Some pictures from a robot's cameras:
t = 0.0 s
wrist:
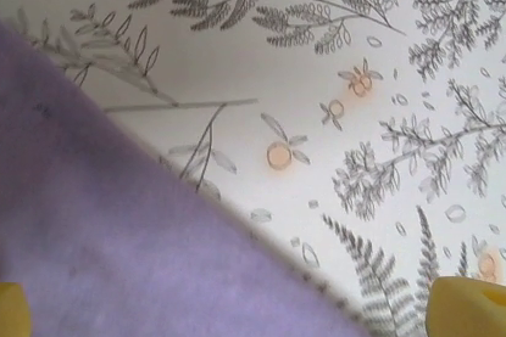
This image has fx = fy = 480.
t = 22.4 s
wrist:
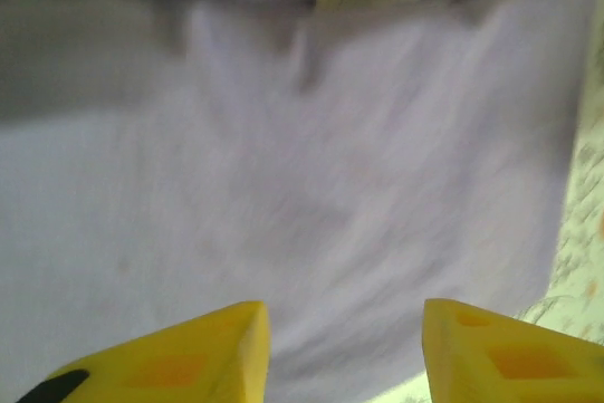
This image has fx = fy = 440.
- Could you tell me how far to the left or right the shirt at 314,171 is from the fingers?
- Left by 0.014m
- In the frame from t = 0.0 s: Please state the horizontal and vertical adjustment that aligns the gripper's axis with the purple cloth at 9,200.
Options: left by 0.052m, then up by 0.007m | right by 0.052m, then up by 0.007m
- left by 0.052m, then up by 0.007m
